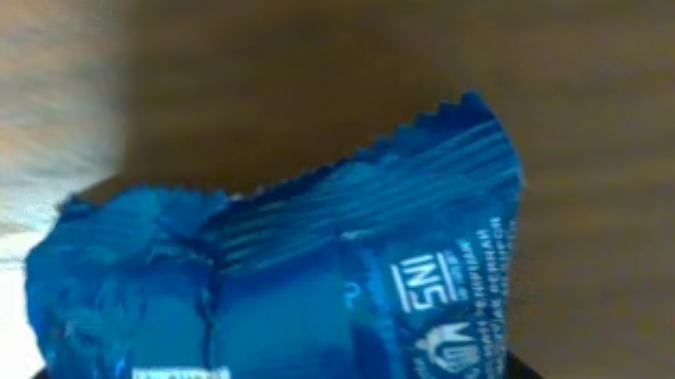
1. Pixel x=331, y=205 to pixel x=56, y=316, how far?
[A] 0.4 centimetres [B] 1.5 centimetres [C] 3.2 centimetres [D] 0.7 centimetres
C
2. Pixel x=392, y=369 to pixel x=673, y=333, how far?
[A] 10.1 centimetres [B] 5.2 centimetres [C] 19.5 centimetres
B
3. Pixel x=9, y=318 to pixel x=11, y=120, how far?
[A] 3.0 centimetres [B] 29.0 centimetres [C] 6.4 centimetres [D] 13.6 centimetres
A
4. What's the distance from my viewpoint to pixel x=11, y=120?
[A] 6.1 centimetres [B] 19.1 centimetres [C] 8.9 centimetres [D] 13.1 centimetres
C
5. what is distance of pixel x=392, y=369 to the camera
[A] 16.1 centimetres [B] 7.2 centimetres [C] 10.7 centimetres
B
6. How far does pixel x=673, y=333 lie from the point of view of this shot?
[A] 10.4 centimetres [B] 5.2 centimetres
A
